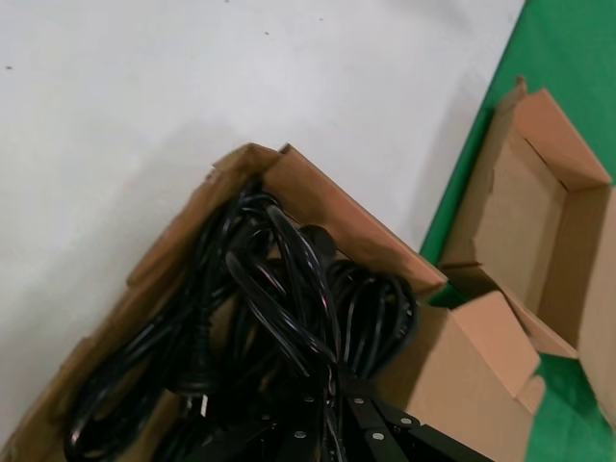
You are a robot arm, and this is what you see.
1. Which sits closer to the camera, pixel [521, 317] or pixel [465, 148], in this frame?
pixel [521, 317]
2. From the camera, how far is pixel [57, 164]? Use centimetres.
23.7
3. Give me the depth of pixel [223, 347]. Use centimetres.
26.6
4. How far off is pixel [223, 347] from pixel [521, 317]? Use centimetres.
28.8
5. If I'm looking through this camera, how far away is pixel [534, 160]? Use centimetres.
48.8
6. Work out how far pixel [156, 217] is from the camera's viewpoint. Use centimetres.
26.3
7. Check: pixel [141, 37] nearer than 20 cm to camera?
No
